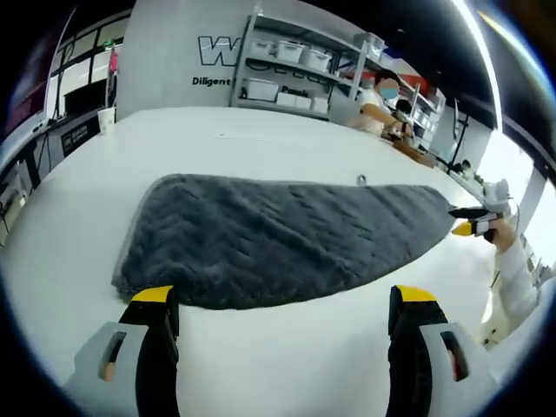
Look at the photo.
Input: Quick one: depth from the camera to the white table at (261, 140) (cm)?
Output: 43.4cm
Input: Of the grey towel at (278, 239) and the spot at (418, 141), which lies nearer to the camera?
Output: The grey towel at (278, 239)
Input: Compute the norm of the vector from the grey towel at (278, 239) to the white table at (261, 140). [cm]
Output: 33.1cm
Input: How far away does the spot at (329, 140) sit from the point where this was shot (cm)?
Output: 60.8cm
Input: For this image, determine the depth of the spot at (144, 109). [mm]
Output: 1714mm
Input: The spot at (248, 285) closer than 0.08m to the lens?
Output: No
